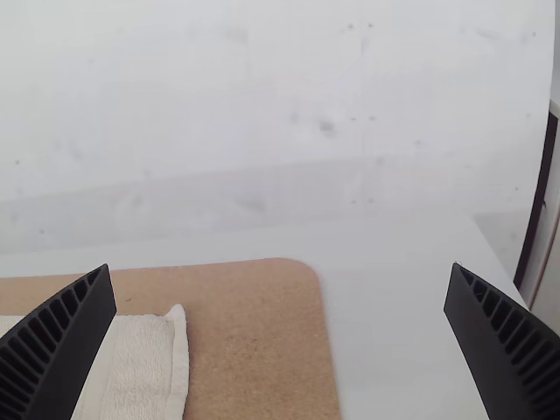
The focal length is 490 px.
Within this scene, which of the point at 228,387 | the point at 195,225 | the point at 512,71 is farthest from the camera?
the point at 195,225

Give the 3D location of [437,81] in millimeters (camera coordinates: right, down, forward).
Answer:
(243, -223, 712)

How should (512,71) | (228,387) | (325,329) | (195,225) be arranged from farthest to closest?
(195,225) → (512,71) → (325,329) → (228,387)

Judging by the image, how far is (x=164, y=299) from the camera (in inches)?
16.70

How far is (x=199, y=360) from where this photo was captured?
1.185ft

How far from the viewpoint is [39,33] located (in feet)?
2.04

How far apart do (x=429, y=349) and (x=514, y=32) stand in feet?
1.92

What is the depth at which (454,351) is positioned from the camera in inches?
13.69

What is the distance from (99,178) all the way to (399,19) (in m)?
0.56

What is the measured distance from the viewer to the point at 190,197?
2.669 ft

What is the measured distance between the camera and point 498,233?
0.89 metres

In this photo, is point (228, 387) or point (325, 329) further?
point (325, 329)

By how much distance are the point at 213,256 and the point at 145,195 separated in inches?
14.99

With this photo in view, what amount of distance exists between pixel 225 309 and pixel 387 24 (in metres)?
0.49

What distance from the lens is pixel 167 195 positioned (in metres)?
0.81

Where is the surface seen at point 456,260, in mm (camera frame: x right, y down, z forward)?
(164, 38, 439)

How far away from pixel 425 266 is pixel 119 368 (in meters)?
0.29

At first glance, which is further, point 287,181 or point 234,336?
point 287,181

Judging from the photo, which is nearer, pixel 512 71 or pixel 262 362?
pixel 262 362

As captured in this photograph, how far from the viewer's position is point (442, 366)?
0.34 m

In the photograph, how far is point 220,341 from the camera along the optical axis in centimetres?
37.7

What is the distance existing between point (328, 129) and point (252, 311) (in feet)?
1.39

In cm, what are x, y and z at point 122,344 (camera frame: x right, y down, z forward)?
(-13.7, 10.4, 37.4)
